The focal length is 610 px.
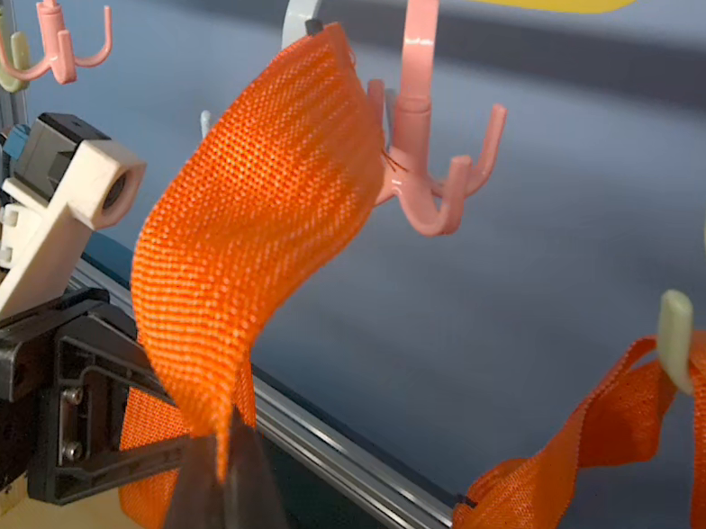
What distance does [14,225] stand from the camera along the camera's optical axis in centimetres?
24.1

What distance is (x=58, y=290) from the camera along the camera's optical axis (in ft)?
0.837

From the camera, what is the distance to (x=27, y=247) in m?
0.230

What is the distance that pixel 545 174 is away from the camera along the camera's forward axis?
1.533 feet

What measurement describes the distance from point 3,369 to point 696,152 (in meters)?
0.402

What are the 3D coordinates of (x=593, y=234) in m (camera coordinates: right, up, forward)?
(0.157, 0.025, 0.470)

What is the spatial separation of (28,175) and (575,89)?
1.152ft

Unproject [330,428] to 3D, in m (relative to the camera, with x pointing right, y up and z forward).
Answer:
(-0.029, -0.149, 0.664)

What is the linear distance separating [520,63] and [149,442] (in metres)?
0.334

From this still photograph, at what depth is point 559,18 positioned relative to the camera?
41.5 cm

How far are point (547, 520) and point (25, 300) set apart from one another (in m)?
0.228

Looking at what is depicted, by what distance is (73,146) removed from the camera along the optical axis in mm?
227

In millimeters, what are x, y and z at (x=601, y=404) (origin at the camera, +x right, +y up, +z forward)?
(84, -43, 259)

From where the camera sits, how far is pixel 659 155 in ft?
1.405

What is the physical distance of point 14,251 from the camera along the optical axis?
24.5 centimetres

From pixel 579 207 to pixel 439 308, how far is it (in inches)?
5.64

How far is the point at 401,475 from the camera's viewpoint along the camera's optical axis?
24.98 inches

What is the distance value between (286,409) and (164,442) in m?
0.429
